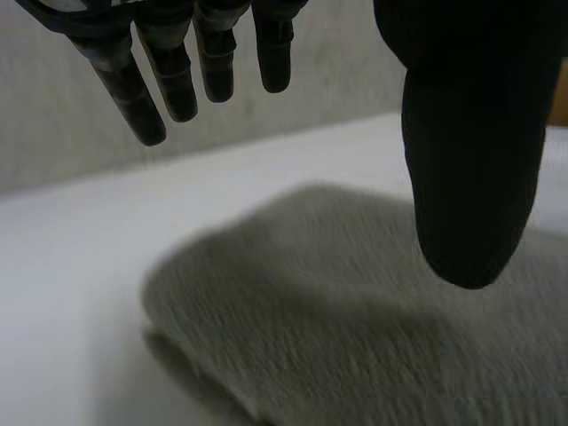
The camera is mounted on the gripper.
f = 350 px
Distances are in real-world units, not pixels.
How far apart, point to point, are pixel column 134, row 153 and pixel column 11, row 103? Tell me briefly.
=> About 17.8 centimeters apart.
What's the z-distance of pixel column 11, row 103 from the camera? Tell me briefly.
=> 49.8 centimeters, roughly.
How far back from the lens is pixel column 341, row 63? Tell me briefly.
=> 79.0 centimeters, roughly.
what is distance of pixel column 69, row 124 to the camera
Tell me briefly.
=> It's about 54.3 centimeters away.
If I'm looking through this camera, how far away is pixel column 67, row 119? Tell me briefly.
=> Close to 53.8 centimeters.
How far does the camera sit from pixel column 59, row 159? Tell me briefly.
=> About 54.6 centimeters.
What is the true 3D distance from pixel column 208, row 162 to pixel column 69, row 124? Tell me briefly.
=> roughly 22.1 centimeters
